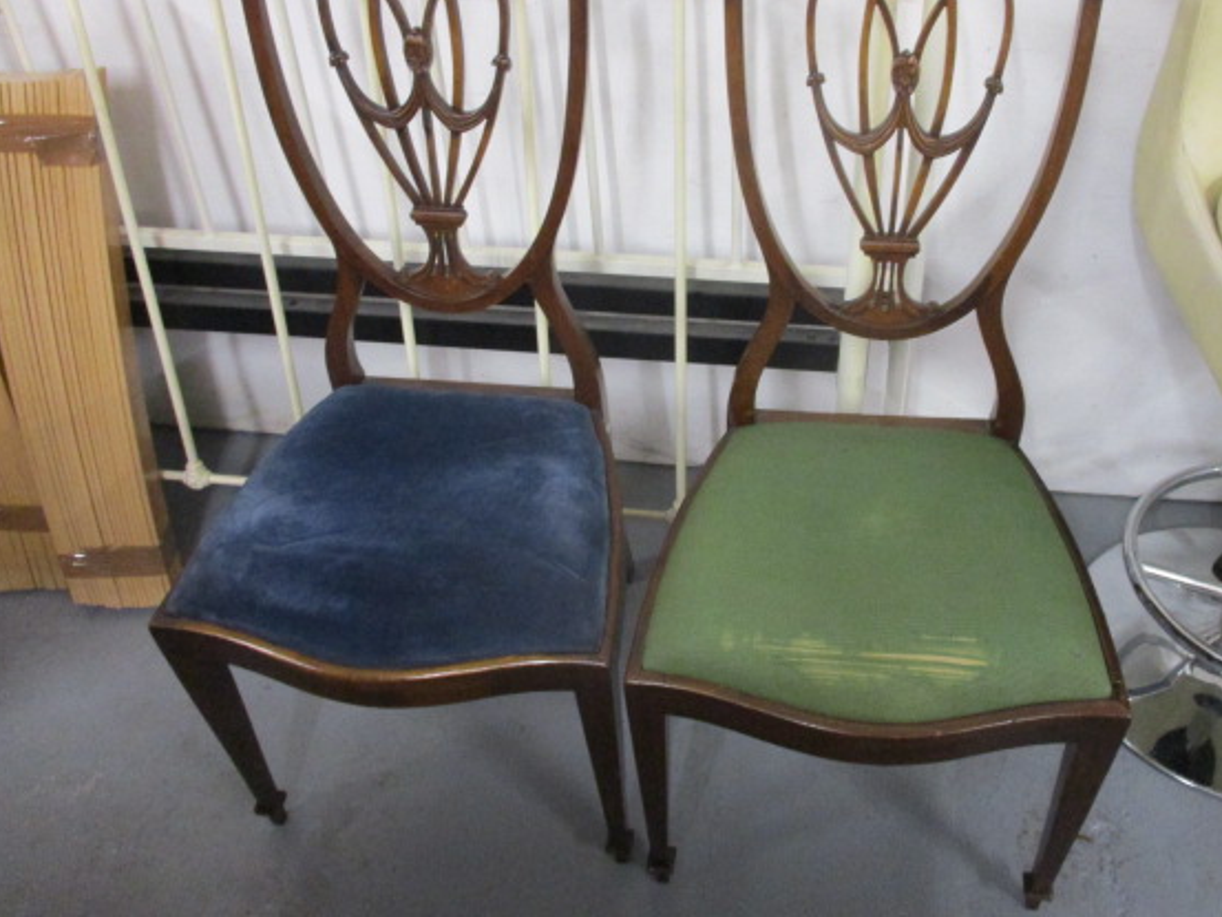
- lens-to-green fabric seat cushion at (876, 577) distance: 1.24 metres
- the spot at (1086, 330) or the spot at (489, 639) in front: The spot at (489, 639)
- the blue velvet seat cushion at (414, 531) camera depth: 1.31 metres
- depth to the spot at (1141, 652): 1.73 metres
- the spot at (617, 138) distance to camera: 1.70 metres
